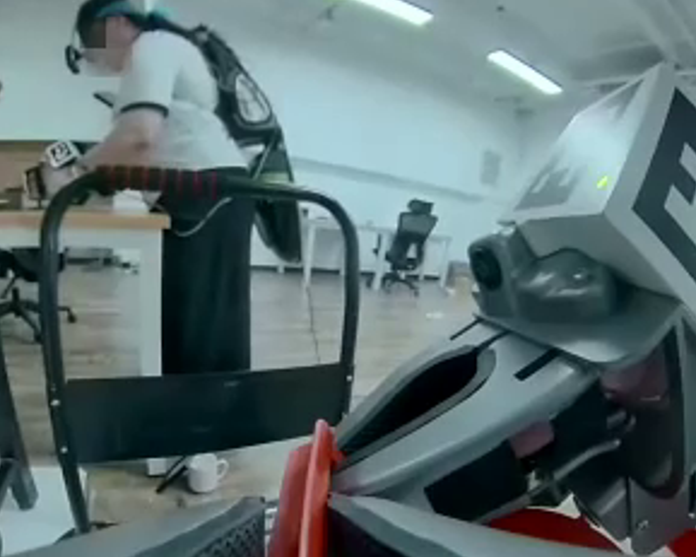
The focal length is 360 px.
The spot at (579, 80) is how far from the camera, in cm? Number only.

452.0

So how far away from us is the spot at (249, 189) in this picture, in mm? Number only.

555

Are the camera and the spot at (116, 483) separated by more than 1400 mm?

Nope

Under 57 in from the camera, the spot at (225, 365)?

Yep

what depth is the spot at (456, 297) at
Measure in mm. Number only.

4763

